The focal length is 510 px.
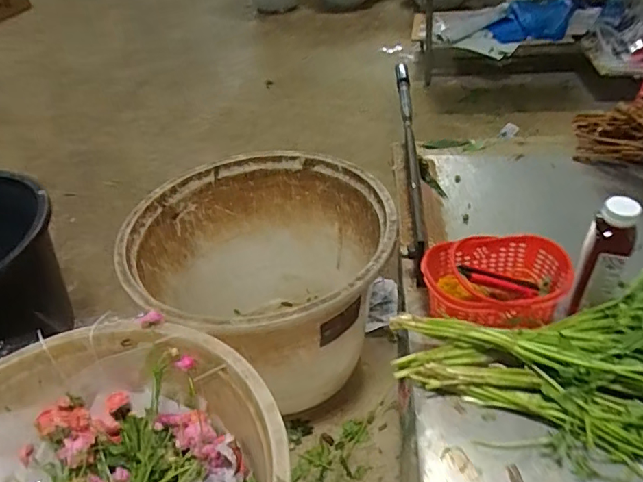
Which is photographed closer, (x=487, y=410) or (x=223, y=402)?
(x=487, y=410)

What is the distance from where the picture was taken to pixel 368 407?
59.70 inches

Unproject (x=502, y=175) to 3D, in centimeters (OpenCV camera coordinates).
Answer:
(37.1, -13.4, 103.8)

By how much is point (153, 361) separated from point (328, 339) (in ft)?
1.36

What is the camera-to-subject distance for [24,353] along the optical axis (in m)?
1.09

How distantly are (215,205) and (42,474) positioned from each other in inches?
36.29

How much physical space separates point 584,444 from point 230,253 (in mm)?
1457

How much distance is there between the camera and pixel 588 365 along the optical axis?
0.61 meters

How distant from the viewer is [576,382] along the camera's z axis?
612 mm

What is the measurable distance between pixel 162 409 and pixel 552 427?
87.2 centimetres

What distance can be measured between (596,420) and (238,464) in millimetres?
709

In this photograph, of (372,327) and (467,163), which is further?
(372,327)

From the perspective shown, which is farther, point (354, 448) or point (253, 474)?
point (354, 448)

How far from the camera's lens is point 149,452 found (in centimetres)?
112.5

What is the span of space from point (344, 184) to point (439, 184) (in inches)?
21.72

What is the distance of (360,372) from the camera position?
1.62 metres

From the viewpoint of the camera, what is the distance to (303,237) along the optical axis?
1771 mm

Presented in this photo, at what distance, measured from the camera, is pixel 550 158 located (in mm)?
1076

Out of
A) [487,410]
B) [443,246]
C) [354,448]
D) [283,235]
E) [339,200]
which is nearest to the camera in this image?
[487,410]

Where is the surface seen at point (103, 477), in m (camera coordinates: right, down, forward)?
(-0.474, 0.516, 1.107)

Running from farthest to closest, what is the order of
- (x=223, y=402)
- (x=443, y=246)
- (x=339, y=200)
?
1. (x=339, y=200)
2. (x=223, y=402)
3. (x=443, y=246)

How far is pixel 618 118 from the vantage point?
41.62 inches

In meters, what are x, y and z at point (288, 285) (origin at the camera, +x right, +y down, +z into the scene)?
(-0.119, 0.162, 1.857)
